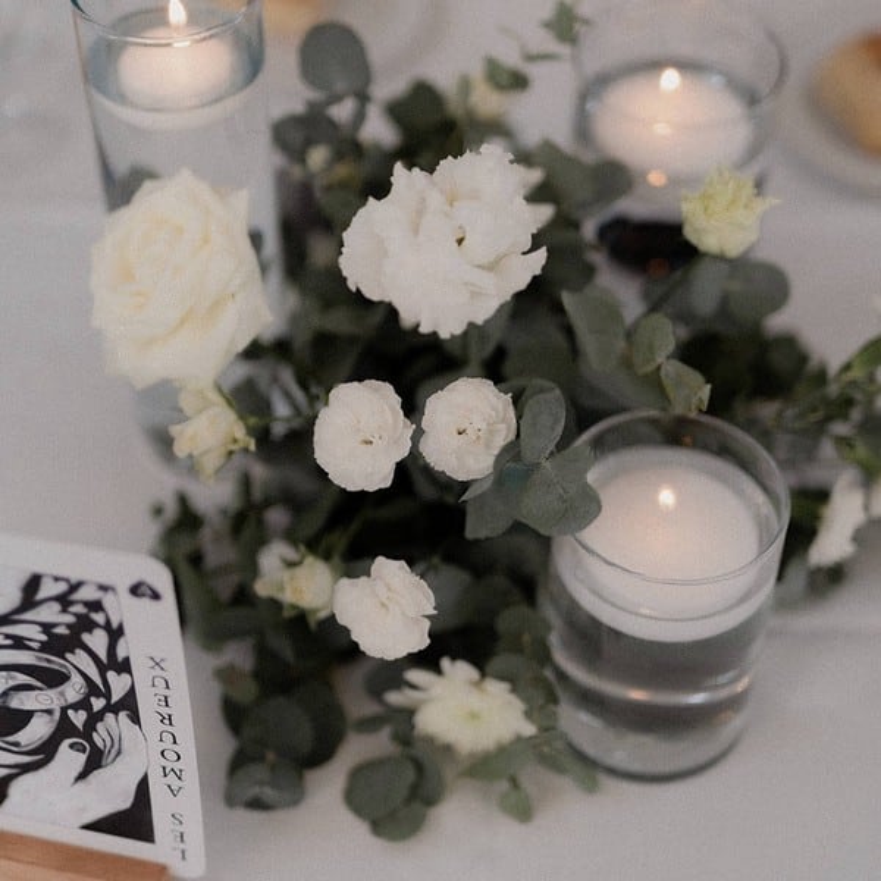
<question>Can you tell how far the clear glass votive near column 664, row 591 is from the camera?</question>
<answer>76.3 cm</answer>
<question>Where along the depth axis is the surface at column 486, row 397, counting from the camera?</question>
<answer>69.1 cm</answer>
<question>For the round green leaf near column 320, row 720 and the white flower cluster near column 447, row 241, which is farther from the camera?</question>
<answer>The round green leaf</answer>
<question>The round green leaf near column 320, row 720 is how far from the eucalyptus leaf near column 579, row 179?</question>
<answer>25.5 cm</answer>
